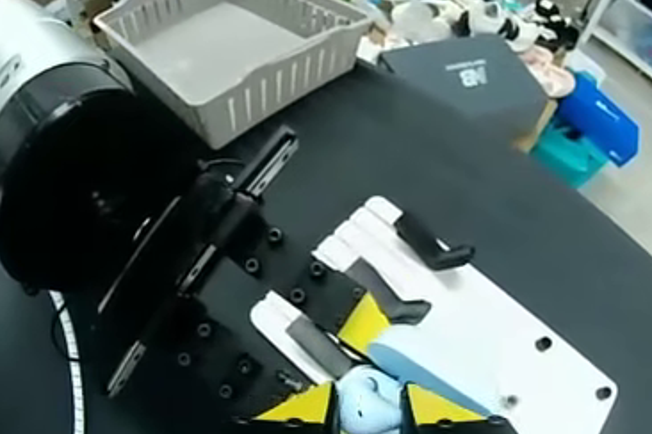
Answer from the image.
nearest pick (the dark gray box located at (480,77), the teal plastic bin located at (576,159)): the dark gray box
